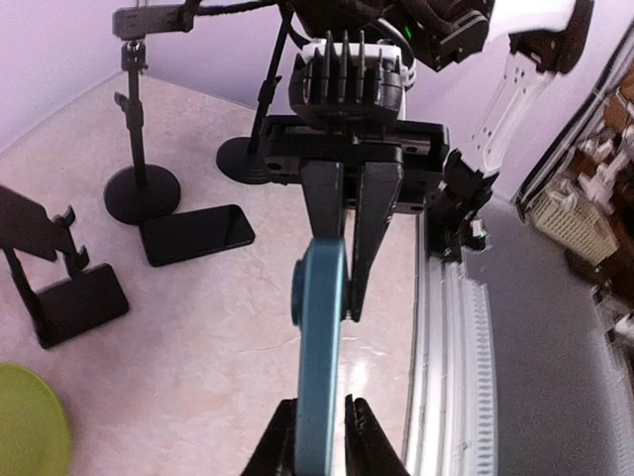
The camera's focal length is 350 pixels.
Input: Depth estimate for the stand at [144, 192], please.
Output: Around 0.438 m.
Input: Quick one: lateral offset from the jaws to the stand at [144, 192]?
Output: 0.238 m left.
Input: How far ahead along the tool axis is the black phone at [181, 237] from the TCP?
Output: Around 0.316 m.
Input: How far apart sideways are the gripper tips and the black phone at [181, 237], and in what direction?
Output: 0.171 m left.
